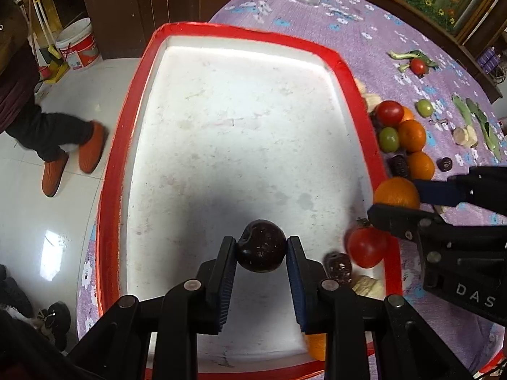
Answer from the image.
With the red tomato at (367, 247) as the reference, the dark purple plum lies to the left in the picture.
The dark date, as compared with the red-rimmed tray at (236, 123), is found further to the right in the image.
from the camera's view, the red-rimmed tray at (236, 123) is, relative to the pale chunk, on the left.
Along the image's vertical axis, the red-rimmed tray at (236, 123) is displaced from the dark date in this direction: up.
As the camera sees it, getting the dark purple plum at (261, 246) to the half-hidden orange at (317, 347) takes a move of 3.5 cm right, 7.0 cm down and 0.1 cm back.
The vertical direction in the picture that takes the red tomato at (367, 247) to the red-rimmed tray at (236, 123) is up.
the depth move for the dark purple plum to reach the red-rimmed tray at (236, 123), relative to the camera, is farther
Toward the pale chunk, the half-hidden orange at (317, 347) must move in the image in this vertical direction: up.
